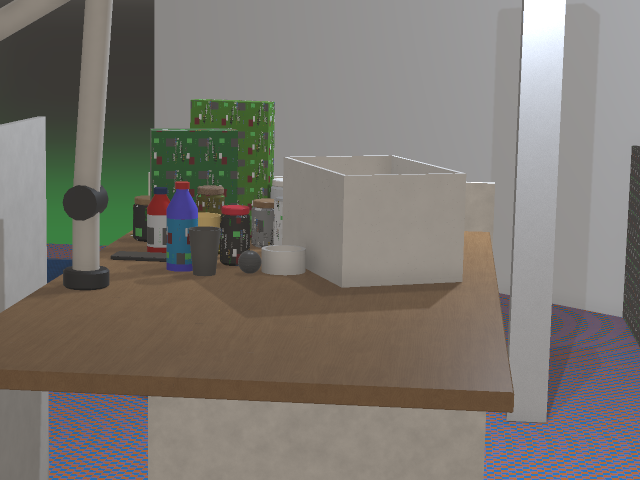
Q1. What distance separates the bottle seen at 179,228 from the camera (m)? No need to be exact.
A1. 2.8 metres or so.

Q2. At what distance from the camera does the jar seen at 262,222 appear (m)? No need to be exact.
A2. I'd say 3.2 metres.

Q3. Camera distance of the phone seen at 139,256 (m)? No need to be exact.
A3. The camera is 3.0 metres from the phone seen at 139,256.

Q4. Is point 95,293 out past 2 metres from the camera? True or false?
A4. True

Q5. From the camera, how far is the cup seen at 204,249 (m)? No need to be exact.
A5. 2.8 metres.

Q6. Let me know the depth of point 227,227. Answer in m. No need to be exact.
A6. Close to 2.9 metres.

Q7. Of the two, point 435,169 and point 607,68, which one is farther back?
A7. Point 607,68 is further away.

